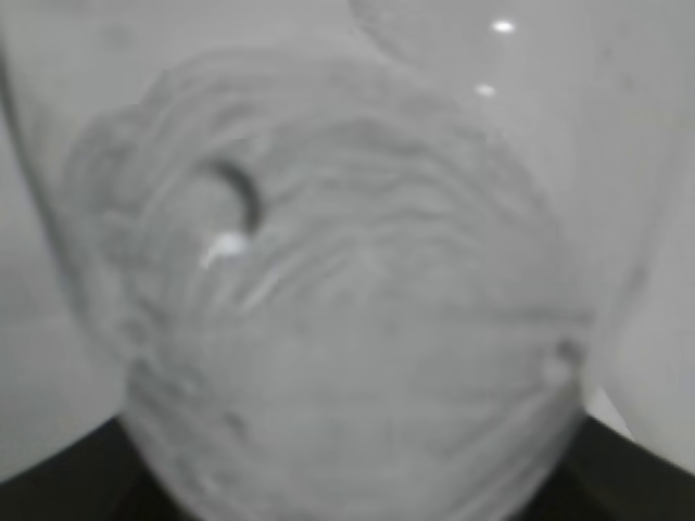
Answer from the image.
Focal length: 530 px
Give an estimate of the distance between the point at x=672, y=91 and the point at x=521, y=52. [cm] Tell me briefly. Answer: About 10.5 cm apart.
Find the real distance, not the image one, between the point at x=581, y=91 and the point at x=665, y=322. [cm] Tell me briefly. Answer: It's about 18.0 cm.
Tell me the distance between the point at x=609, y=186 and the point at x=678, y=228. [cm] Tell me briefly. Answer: approx 5.4 cm
